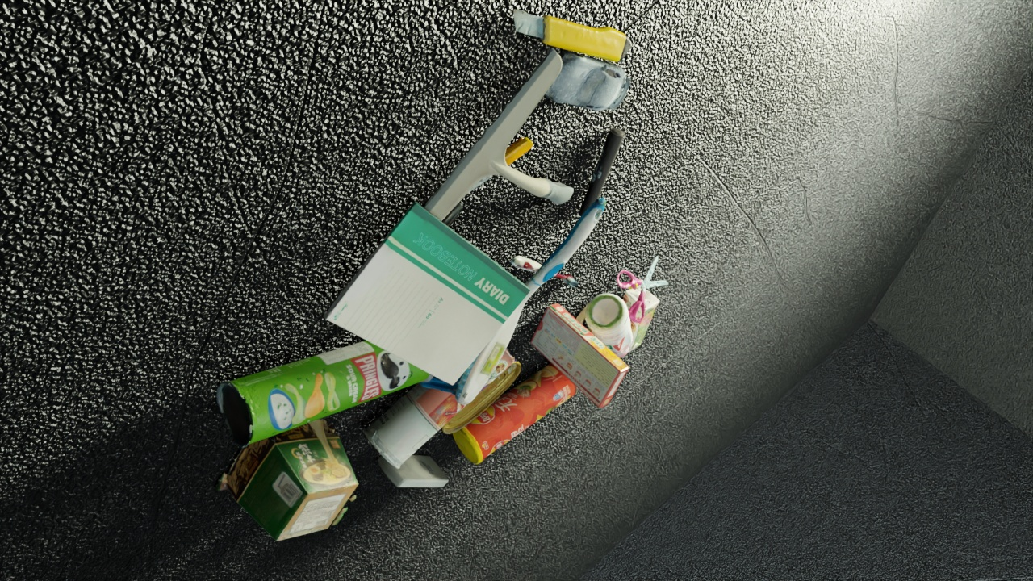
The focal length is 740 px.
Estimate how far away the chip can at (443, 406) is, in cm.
100.9
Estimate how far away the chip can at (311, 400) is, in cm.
82.0
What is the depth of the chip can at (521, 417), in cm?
122.1
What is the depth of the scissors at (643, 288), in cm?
125.4
